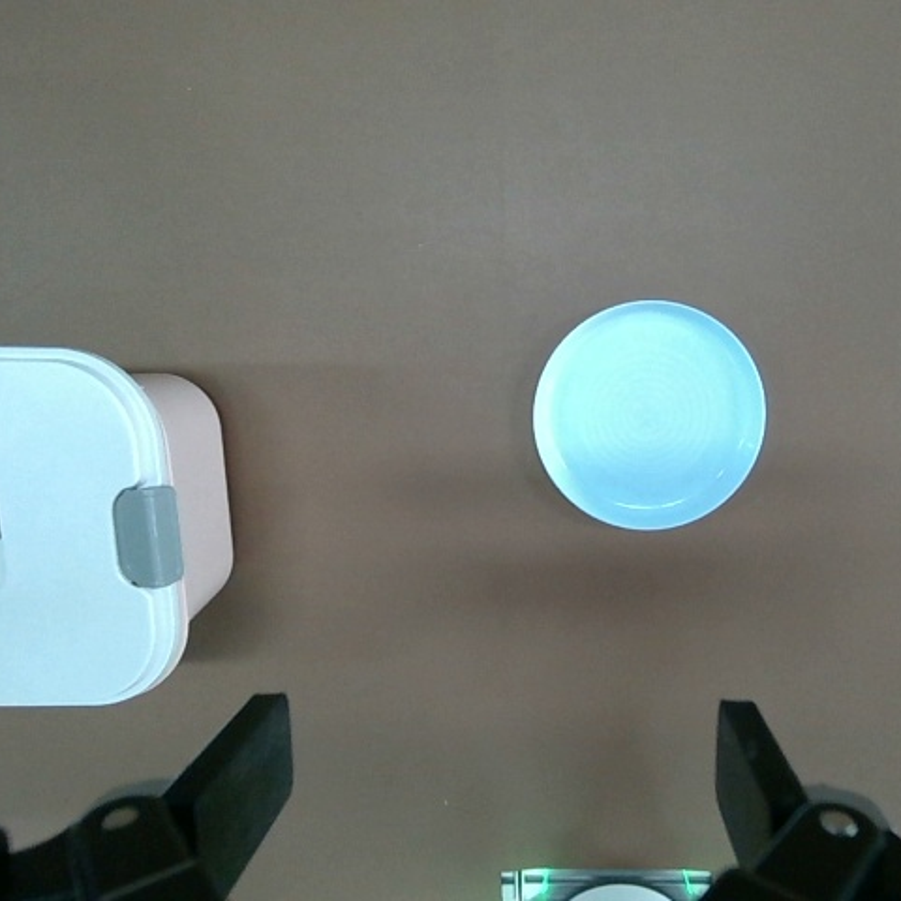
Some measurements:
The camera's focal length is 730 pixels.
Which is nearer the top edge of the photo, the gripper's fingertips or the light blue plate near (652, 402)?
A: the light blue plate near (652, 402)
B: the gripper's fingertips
A
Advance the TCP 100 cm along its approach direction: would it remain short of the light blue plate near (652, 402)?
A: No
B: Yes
A
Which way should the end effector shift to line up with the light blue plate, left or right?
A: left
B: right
B
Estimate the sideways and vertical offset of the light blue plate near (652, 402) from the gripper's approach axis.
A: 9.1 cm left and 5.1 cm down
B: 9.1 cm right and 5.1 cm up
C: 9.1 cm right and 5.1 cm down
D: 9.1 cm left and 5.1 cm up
B
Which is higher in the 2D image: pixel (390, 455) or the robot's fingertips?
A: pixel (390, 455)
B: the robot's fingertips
A
